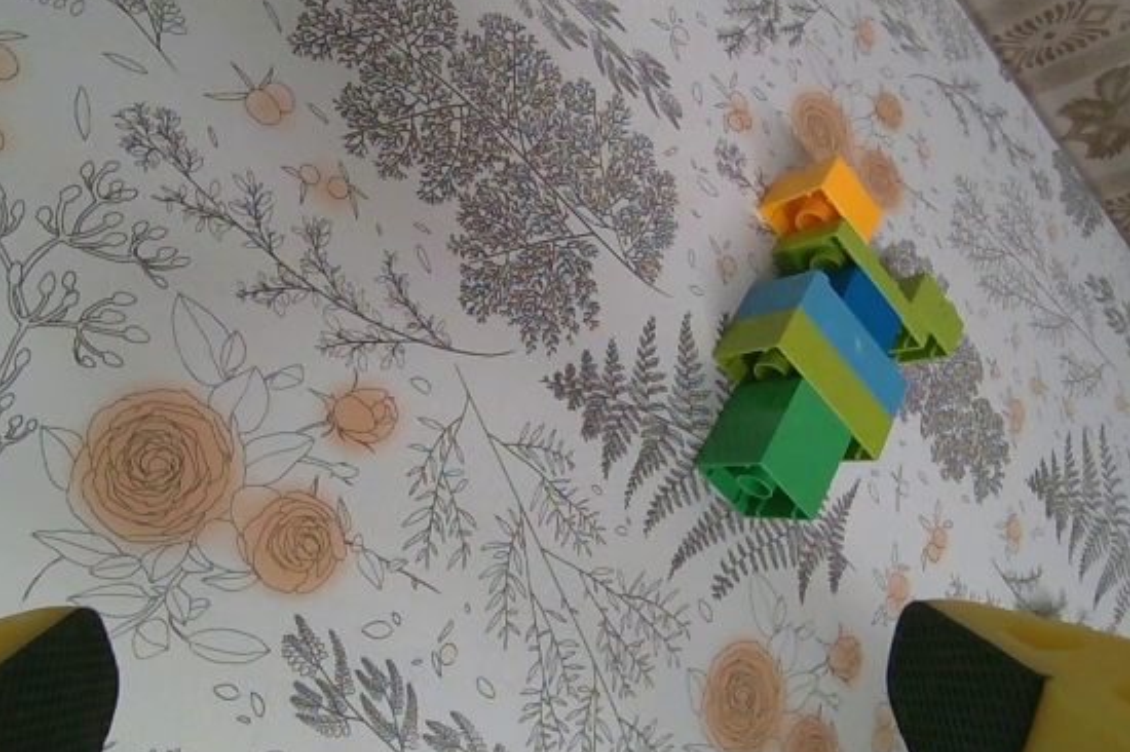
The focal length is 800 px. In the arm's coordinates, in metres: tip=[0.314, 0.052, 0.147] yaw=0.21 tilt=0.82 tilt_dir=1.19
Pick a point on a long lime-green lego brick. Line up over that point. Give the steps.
Long lime-green lego brick: at (785, 331)
Where the gripper would land: (233, 573)
Gap right in the image: about 0.177 m
Gap up in the image: about 0.076 m
Image right, in the arm's axes = (cos(yaw), sin(yaw)) = (cos(0.21), sin(0.21)) = (0.978, 0.208)
Image up, in the arm's axes = (-sin(yaw), cos(yaw)) = (-0.208, 0.978)
Move = gap right * image right + gap up * image up = 0.177 * (0.978, 0.208) + 0.076 * (-0.208, 0.978) = (0.157, 0.111) m
Goal = tip + move = (0.314, 0.052) + (0.157, 0.111) = (0.471, 0.163) m
Length of the move = sqrt(0.157^2 + 0.111^2) = 0.192 m
Lined up before moving (within 0.02 m)? 0.192 >= 0.02, so no
